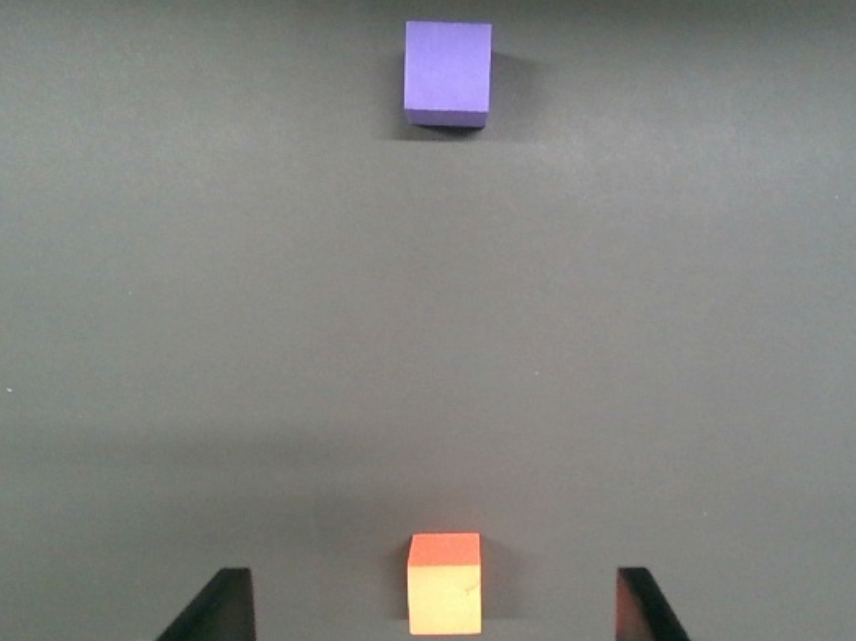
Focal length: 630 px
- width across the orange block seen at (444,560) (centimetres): 5.9
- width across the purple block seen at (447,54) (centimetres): 5.9
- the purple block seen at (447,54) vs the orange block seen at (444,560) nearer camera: purple block
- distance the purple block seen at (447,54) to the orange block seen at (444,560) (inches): 15.4
